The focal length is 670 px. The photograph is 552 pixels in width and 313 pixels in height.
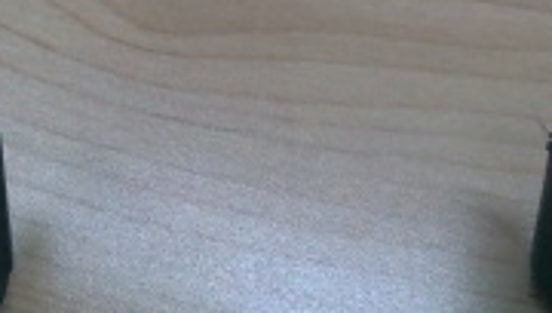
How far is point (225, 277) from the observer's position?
0.338ft

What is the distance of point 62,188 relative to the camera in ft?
0.35

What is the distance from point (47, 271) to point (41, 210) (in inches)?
0.40

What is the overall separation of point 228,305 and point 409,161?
0.127 feet

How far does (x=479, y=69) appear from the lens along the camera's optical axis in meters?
0.12

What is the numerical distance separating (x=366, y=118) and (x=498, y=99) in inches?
0.94

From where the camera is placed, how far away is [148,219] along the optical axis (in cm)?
10.6

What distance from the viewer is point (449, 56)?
12.4cm

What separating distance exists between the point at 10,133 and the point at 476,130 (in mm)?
80

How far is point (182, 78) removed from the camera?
4.64 inches

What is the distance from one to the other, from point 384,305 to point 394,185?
2.0 centimetres

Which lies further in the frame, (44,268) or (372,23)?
(372,23)

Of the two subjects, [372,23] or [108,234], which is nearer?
[108,234]

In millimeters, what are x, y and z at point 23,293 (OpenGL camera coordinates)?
(-39, -21, -99)

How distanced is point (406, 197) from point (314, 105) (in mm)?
22

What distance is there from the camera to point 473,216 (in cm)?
11.1

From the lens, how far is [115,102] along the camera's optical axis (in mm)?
115

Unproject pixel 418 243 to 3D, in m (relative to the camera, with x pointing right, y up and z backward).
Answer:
(0.022, -0.014, -0.108)

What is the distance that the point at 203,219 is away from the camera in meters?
0.11

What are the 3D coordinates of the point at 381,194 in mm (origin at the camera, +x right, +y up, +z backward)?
(17, -6, -111)
